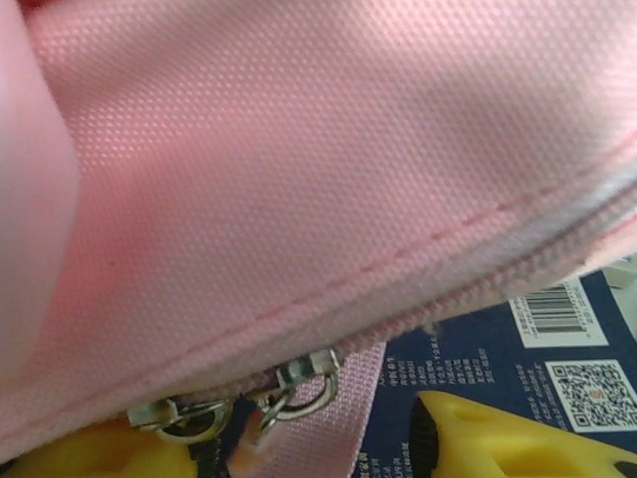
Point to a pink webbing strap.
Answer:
(318, 452)

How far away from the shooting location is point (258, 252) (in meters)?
0.06

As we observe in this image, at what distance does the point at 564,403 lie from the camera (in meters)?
0.15

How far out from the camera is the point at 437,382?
0.504 ft

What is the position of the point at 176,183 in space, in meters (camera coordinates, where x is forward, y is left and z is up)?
(0.057, 0.018, 0.007)

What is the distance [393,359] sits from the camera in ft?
0.52

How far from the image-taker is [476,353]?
0.16m

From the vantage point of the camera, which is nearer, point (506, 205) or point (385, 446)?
point (506, 205)

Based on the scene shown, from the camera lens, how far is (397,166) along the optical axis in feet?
0.18

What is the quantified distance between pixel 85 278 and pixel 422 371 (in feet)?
0.41

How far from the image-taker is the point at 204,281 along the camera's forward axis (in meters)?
0.06

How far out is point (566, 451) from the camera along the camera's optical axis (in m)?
0.07

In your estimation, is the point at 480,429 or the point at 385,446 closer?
the point at 480,429

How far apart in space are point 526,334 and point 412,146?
0.445ft

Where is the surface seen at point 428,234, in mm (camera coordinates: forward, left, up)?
(55, -13, 0)

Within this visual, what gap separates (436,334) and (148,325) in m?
0.13

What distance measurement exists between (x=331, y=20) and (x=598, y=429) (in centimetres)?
14.7

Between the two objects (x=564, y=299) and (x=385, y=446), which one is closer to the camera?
(x=385, y=446)
